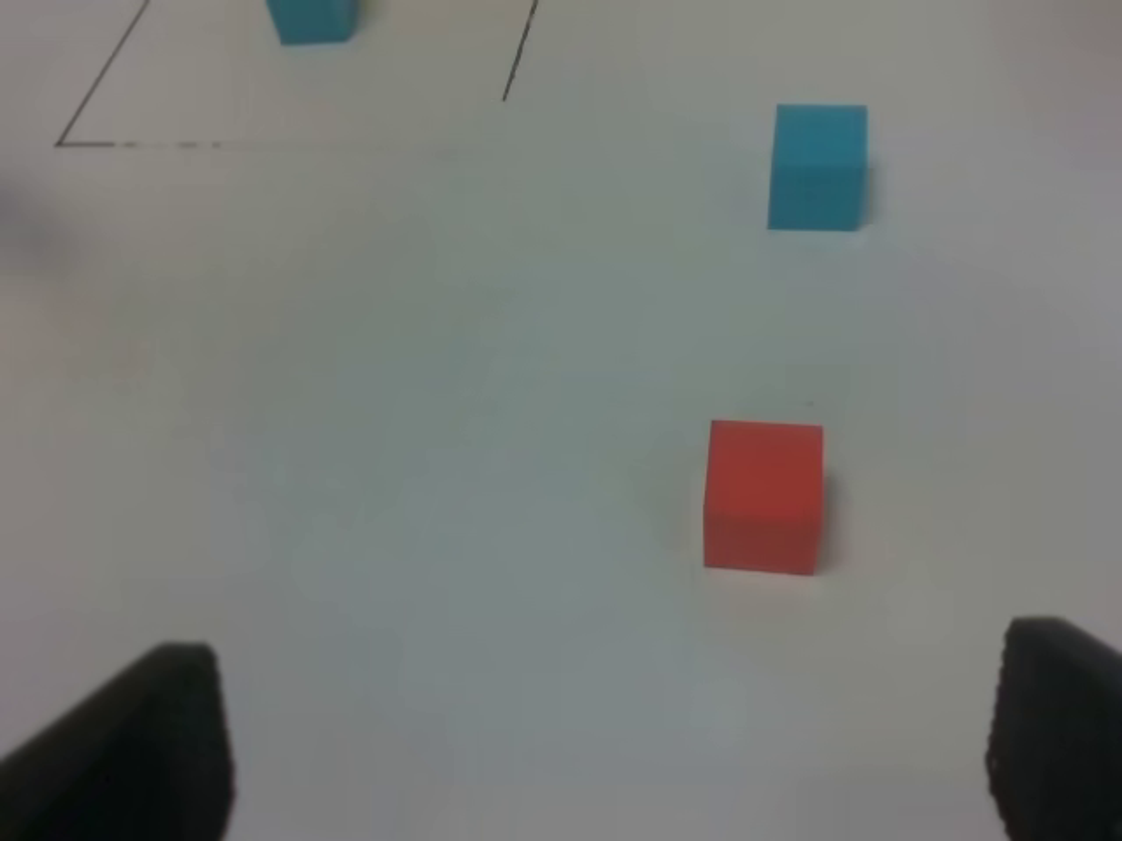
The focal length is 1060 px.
(1) Figure out whether the loose red block seen at 761,496 or the loose blue block seen at 817,163 is nearer the camera. Return JSON.
Solution: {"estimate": "loose red block"}
(2) How wide is the loose blue block seen at 817,163, for grasping purposes (meters)? Return JSON.
Solution: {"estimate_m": 0.040}
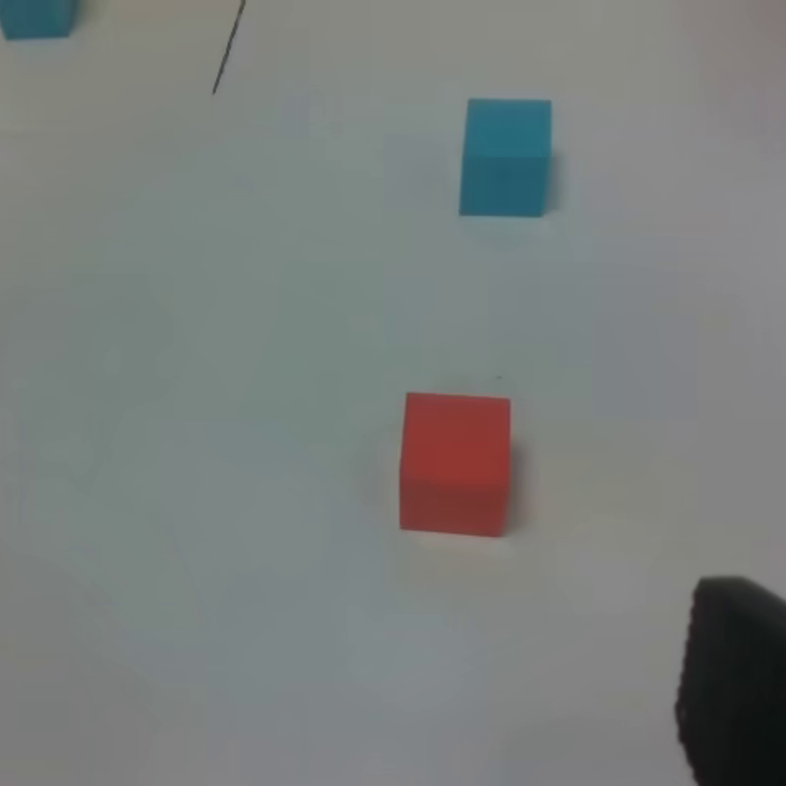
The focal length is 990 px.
(3) Figure out whether the single cyan cube seen at 506,158 or the single red cube seen at 454,465 is nearer the camera. Return JSON.
Solution: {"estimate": "single red cube"}
(4) How wide is the single red cube seen at 454,465, for grasping purposes (meters)? Return JSON.
Solution: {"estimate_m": 0.041}
